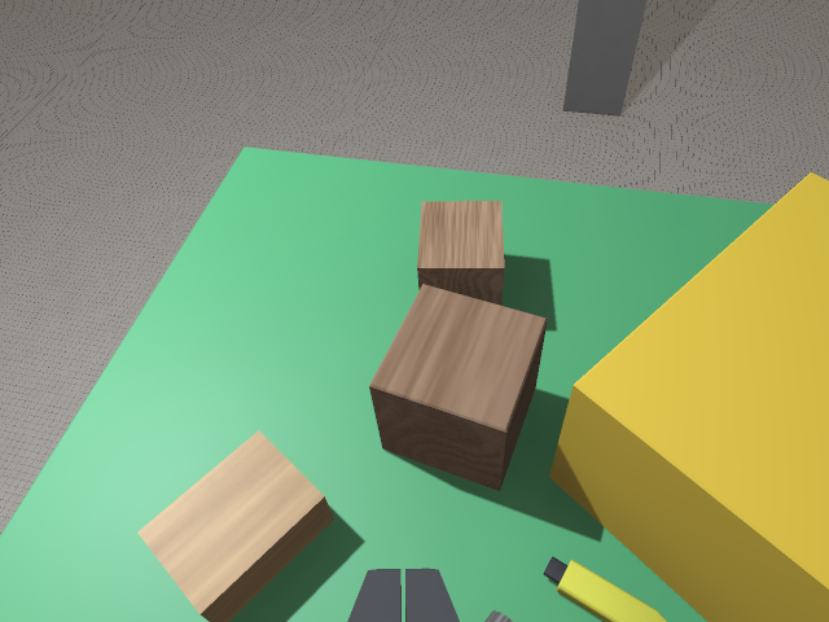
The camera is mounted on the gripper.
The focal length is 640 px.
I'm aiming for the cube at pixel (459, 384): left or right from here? right
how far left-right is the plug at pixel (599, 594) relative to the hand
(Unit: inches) right: 2.9 inches
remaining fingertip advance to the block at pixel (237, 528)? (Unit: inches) 5.0 inches
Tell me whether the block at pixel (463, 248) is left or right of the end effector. right
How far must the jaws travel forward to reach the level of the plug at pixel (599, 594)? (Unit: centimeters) 10.9 centimeters
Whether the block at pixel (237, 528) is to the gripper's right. no
